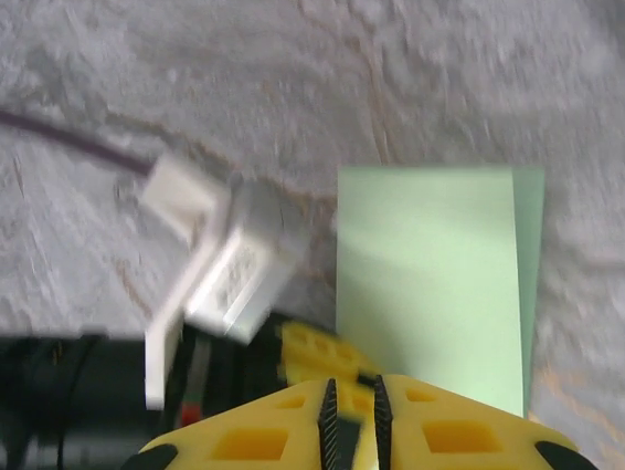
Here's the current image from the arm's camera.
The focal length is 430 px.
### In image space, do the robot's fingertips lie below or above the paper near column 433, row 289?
below

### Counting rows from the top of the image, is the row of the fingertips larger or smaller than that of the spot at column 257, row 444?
smaller

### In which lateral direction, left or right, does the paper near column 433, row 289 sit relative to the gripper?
right

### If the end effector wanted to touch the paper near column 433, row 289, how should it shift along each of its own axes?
right: 3.7 cm, down: 3.6 cm and forward: 9.9 cm

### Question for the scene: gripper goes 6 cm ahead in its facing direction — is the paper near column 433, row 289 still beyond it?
yes

